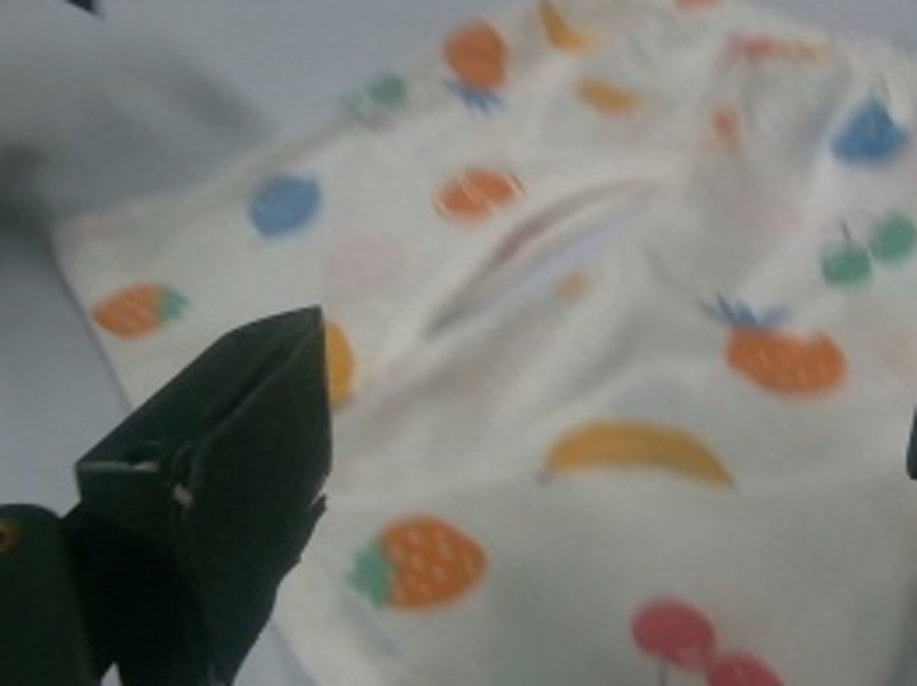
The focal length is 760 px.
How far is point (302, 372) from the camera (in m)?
0.084
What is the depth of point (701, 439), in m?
0.193
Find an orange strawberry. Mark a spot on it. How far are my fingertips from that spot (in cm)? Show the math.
Where the fingertips would meet: pixel (604, 355), depth ~ 11.2 cm
Orange strawberry: pixel (418, 565), depth ~ 18.2 cm
Forward = object depth - fingertip depth = 18.2 - 11.2 = 7.0 cm
Right of the fingertips ~ -3.9 cm
Down from the fingertips ~ 5.5 cm
Straight-line distance = sqrt(forward**2 + right**2 + down**2) = sqrt(7.0**2 + (-3.9)**2 + 5.5**2) = 9.7 cm
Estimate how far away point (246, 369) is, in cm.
7.7
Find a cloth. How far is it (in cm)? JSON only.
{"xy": [631, 547], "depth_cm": 17.8}
